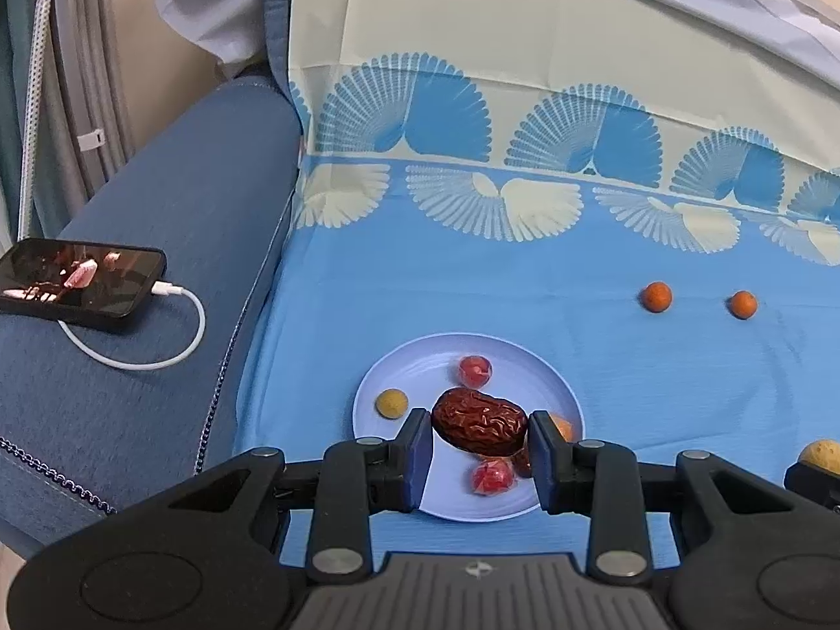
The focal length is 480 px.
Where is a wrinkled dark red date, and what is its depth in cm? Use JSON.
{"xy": [476, 422], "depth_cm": 13.7}
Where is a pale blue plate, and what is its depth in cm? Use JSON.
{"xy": [423, 367], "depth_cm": 45.3}
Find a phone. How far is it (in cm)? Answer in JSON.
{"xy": [95, 285], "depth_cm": 25.2}
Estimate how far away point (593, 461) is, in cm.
10.3
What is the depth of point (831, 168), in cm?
79.0
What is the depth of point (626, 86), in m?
0.694
